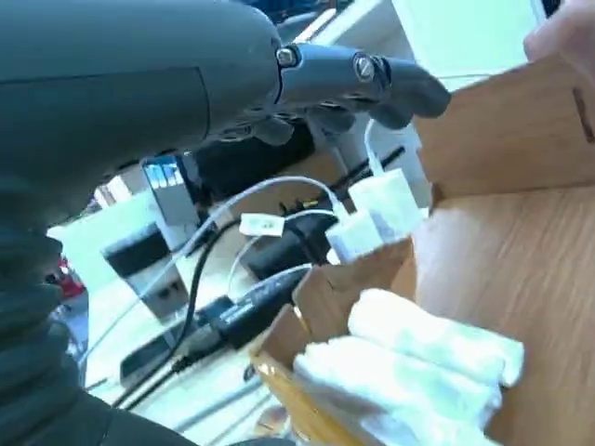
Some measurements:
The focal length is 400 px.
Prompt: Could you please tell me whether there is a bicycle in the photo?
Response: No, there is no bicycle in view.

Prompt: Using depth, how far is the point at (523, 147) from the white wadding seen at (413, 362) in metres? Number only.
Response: 0.111

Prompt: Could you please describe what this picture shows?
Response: A dark robotic hand reaches over a cluttered work area with white plugs on cables, black cords and electronics, beside a brown open container holding white wrapped bundles.

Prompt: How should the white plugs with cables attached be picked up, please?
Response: Grip each plug by its solid white body rather than pulling on its cable.

